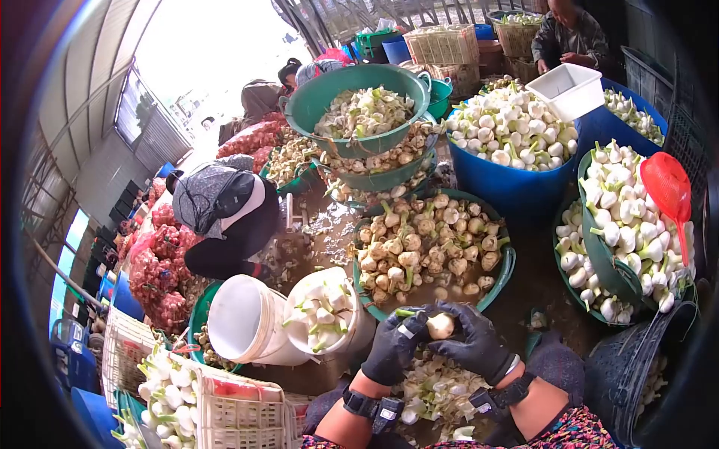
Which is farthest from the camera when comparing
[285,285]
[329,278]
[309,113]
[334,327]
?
[285,285]

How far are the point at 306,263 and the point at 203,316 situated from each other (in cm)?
70.8

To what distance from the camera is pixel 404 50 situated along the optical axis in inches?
78.11

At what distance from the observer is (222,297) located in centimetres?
69.1

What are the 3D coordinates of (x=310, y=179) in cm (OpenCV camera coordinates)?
(-39.6, -28.1, 143.5)

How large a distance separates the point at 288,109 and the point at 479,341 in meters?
0.918

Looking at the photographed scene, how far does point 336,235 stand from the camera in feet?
3.940

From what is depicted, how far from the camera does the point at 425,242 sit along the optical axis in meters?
0.747

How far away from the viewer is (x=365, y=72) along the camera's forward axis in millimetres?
929

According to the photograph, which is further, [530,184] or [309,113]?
[309,113]

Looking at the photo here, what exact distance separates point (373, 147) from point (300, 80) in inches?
48.87

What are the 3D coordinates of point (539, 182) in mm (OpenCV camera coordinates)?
(575, -140, 632)

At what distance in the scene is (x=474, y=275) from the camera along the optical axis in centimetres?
68.8

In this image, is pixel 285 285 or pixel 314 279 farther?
pixel 285 285

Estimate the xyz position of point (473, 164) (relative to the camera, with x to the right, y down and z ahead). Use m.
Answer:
(0.362, -0.210, 0.751)

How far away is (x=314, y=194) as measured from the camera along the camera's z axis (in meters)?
1.465

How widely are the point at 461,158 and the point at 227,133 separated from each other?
2.583 meters

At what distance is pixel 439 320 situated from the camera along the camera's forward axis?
320mm

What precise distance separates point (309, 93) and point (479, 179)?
78.0 centimetres

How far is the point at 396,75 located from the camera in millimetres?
862

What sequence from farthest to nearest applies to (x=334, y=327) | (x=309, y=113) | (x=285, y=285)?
(x=285, y=285) → (x=309, y=113) → (x=334, y=327)

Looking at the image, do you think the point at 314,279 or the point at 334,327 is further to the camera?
the point at 314,279

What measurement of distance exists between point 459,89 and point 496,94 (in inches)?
44.33
